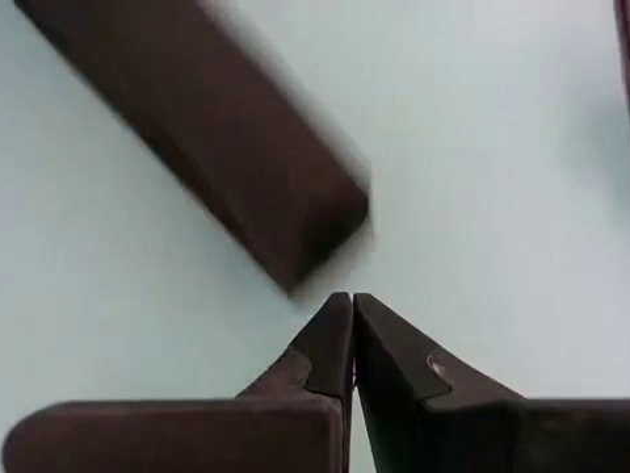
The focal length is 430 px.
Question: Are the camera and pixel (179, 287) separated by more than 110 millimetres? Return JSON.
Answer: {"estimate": true}

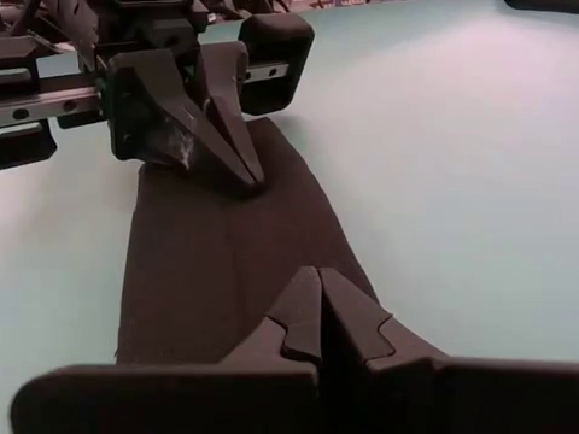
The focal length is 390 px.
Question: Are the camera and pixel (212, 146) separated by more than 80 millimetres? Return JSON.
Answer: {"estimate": true}

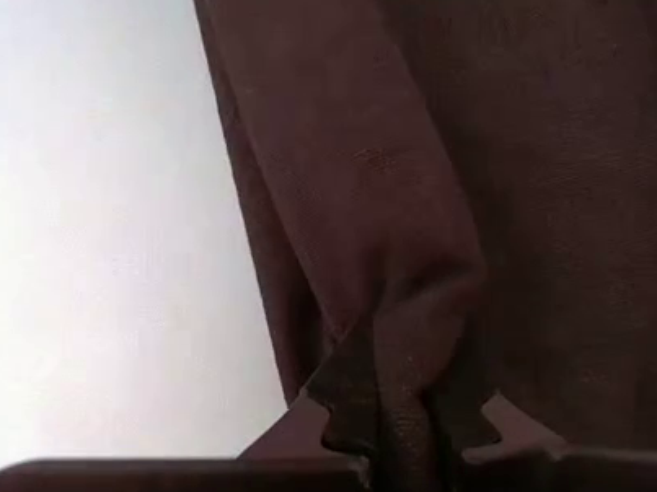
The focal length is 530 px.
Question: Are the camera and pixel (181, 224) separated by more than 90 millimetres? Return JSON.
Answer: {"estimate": true}

